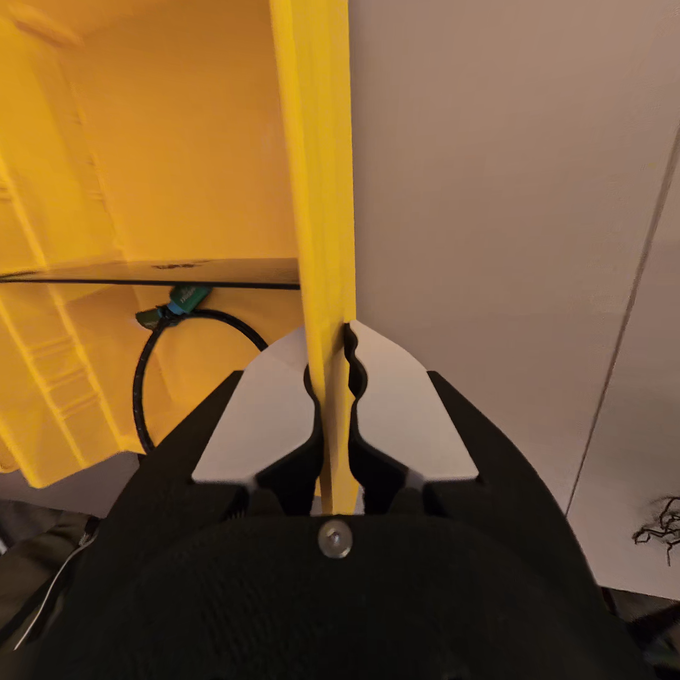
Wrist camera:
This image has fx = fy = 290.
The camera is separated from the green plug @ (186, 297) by 19.2 cm.
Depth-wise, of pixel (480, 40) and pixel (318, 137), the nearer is pixel (318, 137).
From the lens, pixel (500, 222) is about 16.2 cm away.
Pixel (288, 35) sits 6.7 cm from the camera.
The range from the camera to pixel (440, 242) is 17.2 cm.
